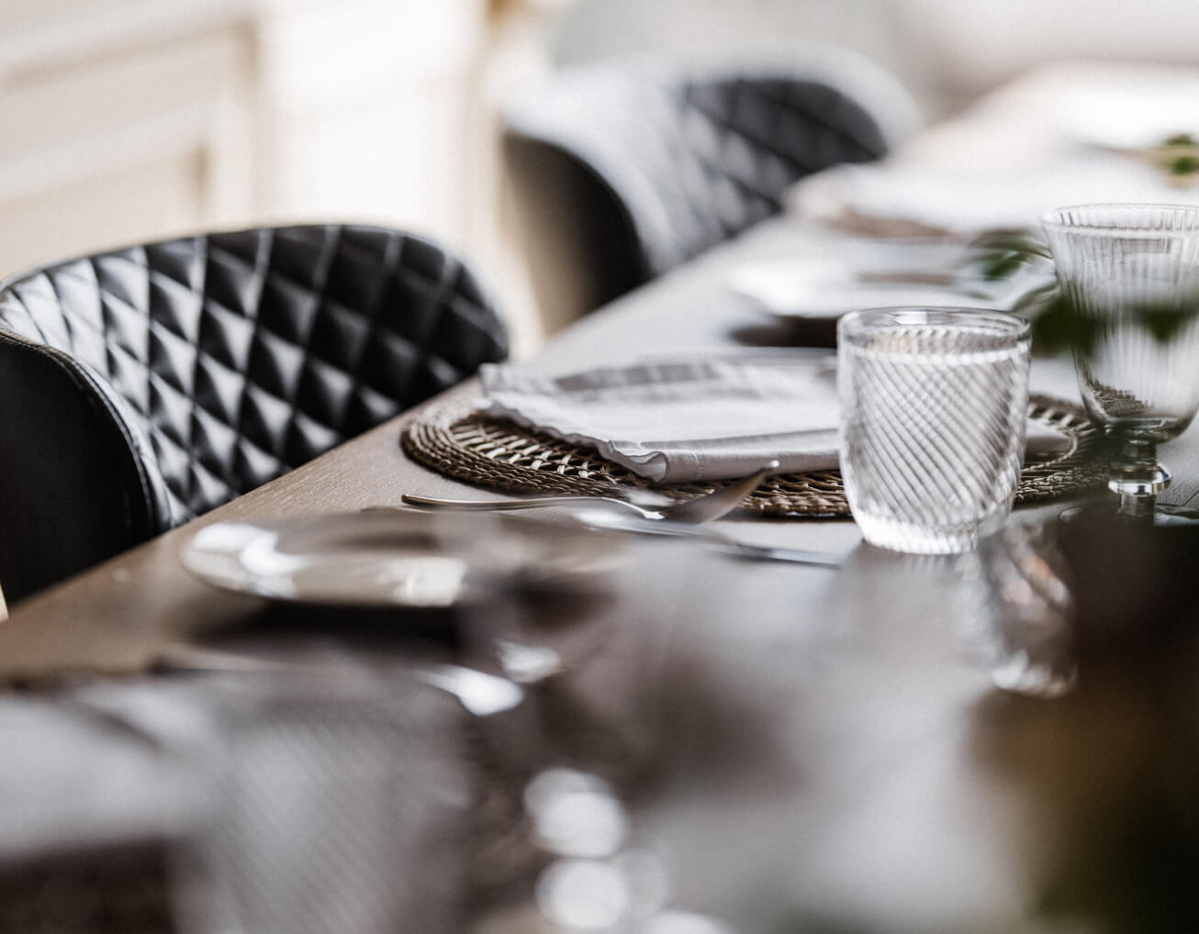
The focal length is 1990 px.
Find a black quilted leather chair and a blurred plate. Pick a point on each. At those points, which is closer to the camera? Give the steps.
Black quilted leather chair: at (677, 160), depth ≈ 226.0 cm
Blurred plate: at (396, 557), depth ≈ 82.6 cm
Comparison: 82.6 < 226.0
Closer: blurred plate
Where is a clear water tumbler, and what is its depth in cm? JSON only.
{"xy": [931, 423], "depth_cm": 86.9}
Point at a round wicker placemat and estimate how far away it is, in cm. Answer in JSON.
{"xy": [776, 496], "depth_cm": 95.5}
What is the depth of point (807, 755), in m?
0.717
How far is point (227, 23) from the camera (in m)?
2.647
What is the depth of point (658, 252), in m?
1.919
